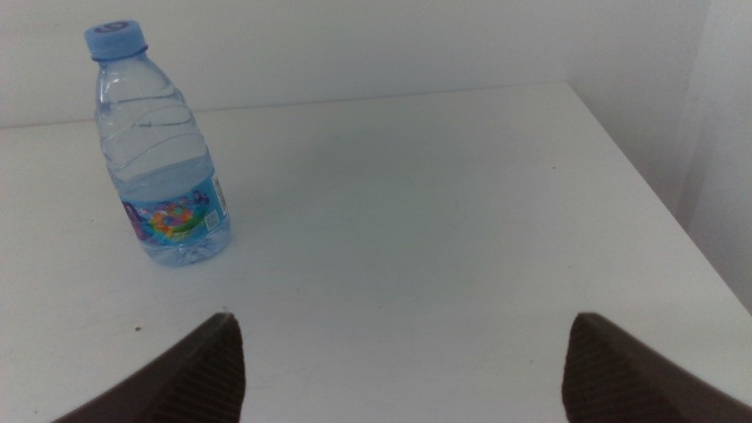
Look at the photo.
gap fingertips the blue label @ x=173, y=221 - 27.5 centimetres.
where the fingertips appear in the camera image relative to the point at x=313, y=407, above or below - Above.
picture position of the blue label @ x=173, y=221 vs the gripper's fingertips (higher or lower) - Higher.
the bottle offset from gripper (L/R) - 14.3 centimetres to the left.
